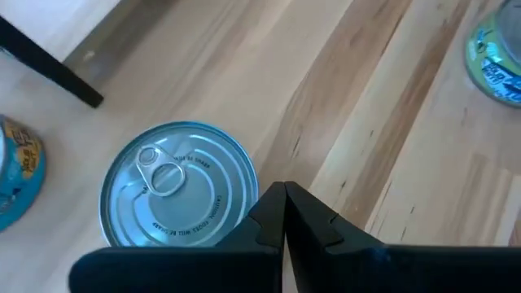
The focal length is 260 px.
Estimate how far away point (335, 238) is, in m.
0.06
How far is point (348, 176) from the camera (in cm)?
18.3
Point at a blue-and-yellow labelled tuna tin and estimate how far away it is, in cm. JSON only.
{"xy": [22, 157], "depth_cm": 15.7}
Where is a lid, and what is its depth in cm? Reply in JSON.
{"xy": [180, 192], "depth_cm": 14.0}
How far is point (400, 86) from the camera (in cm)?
20.3
